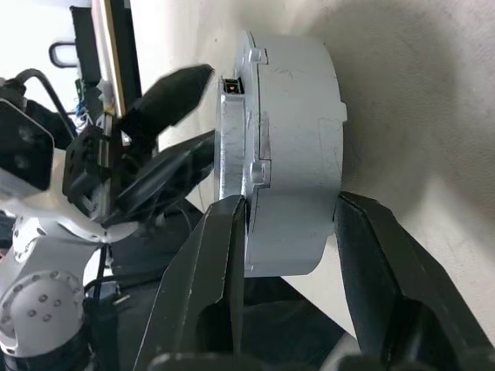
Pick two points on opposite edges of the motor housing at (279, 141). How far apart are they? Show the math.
True span ≈ 7.6 cm
Opposite edges: (268, 276), (288, 36)
Span in the image = sqrt((288 - 268)^2 + (276 - 36)^2) = 241 px
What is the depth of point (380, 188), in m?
0.121
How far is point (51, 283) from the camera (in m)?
0.230
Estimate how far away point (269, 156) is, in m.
0.088
